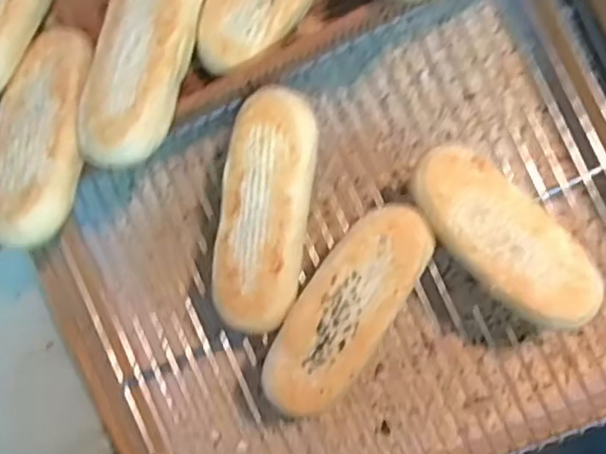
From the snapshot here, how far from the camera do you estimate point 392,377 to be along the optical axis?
490 mm

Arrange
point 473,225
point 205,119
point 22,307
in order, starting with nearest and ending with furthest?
point 473,225, point 205,119, point 22,307

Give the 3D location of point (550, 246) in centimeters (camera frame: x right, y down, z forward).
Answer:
(15.0, 1.2, 39.9)

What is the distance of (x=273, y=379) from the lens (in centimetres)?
43.5

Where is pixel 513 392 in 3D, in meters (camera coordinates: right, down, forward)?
(0.154, 0.122, 0.476)

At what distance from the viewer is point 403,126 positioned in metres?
0.499

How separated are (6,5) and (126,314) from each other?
225mm

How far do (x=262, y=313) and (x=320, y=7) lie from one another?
20.9 cm

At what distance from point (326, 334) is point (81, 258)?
198mm

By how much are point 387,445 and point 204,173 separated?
254 mm

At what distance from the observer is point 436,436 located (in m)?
0.494

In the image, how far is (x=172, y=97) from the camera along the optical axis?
41.8 centimetres

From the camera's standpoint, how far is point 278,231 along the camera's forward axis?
433 millimetres

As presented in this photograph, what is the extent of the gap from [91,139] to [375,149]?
0.207 metres

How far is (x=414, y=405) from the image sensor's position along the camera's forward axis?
1.608ft

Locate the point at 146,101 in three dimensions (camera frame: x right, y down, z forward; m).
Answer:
(-0.093, -0.074, 0.404)

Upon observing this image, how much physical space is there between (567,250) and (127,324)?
1.037 feet

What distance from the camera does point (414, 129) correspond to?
49.7 cm

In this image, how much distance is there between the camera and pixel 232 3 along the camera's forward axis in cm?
43.6

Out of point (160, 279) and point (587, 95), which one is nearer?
point (587, 95)

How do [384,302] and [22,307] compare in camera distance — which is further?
[22,307]

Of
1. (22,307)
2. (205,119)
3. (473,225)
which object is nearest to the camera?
(473,225)

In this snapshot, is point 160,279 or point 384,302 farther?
point 160,279
